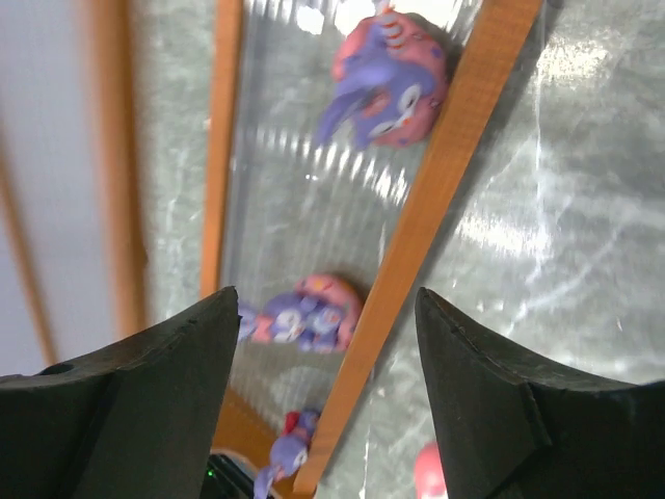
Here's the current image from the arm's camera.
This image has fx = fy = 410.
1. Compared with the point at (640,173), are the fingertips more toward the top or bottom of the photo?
bottom
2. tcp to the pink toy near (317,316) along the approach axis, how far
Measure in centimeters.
6.2 centimeters
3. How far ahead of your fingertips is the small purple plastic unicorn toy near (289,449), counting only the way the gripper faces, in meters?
0.008 meters
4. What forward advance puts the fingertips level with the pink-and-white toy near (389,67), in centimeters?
8.0 centimeters
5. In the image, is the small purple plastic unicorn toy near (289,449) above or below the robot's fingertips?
below
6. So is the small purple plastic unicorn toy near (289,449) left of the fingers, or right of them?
left
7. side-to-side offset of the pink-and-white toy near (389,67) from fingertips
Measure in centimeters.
2.4 centimeters right
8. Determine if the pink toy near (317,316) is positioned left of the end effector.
yes
